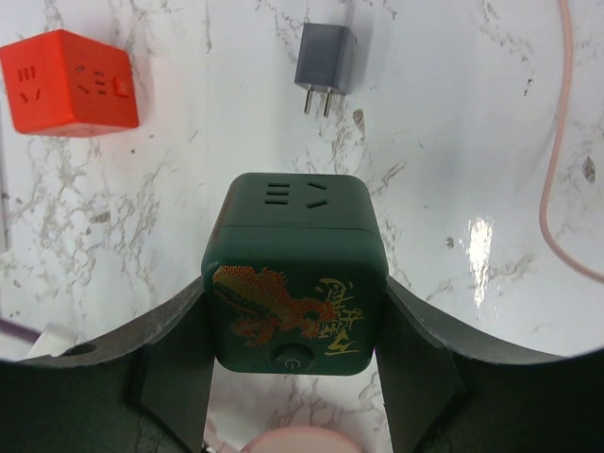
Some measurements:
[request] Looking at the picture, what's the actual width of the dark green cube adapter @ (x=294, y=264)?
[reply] 2.2 in
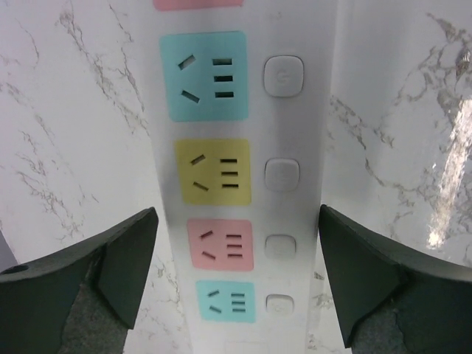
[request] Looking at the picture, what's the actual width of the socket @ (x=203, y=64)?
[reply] 1.3 in
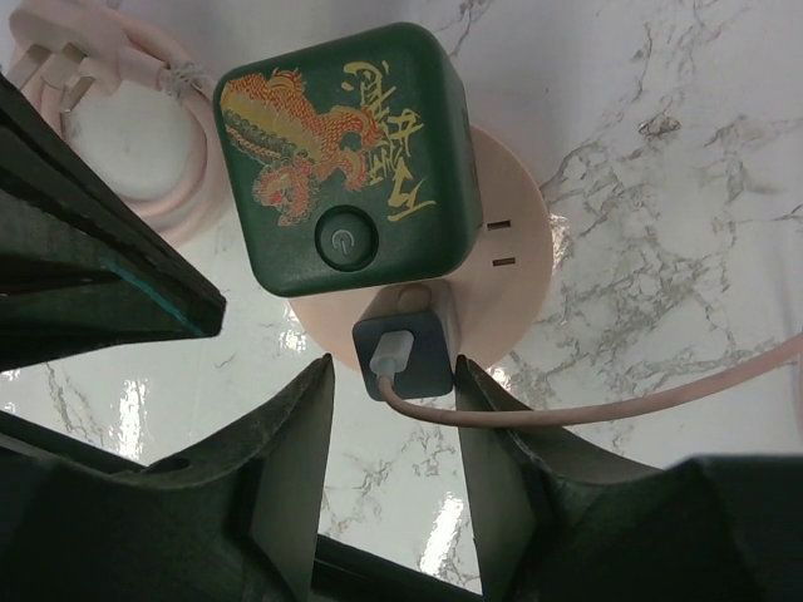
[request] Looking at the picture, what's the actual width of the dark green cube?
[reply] 2.3 in
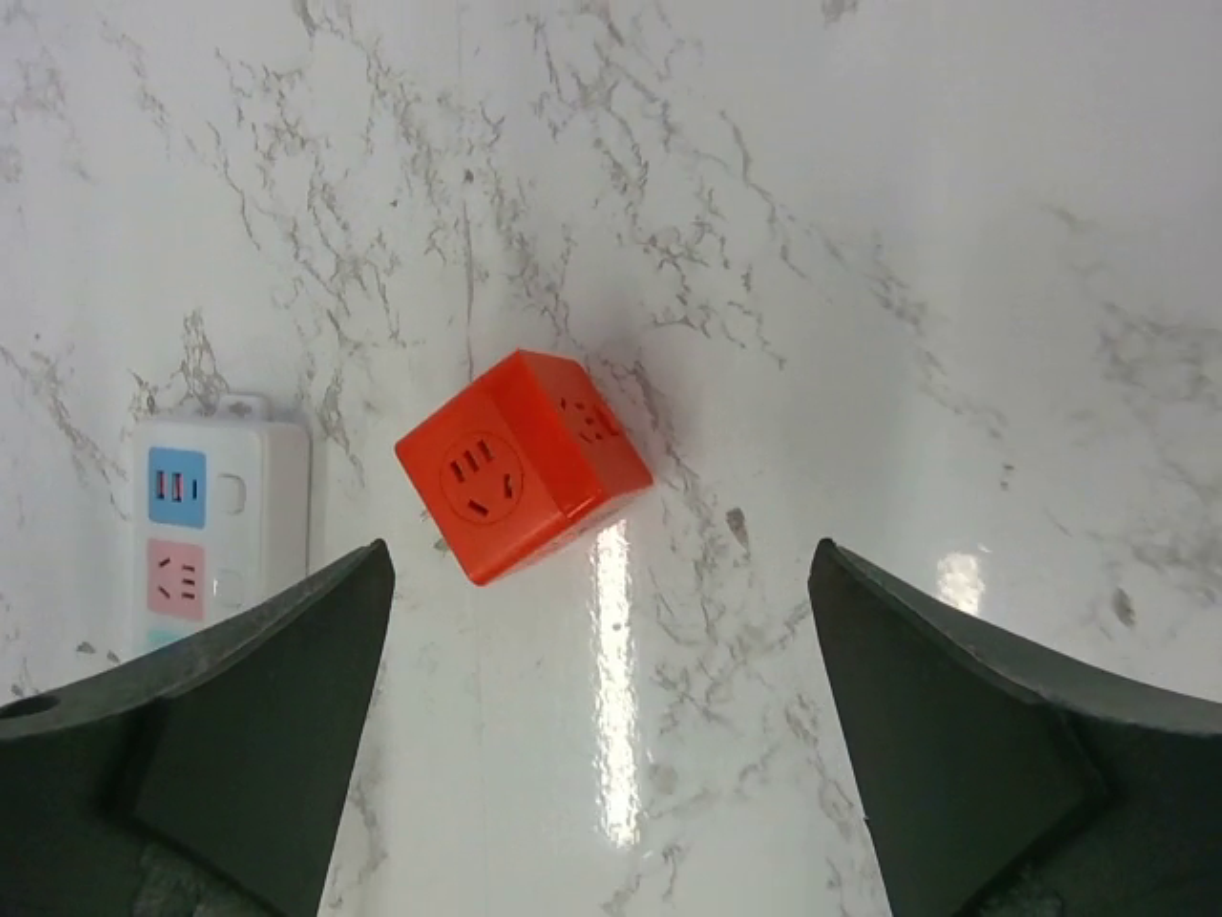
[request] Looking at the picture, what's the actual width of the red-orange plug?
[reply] 3.0 in
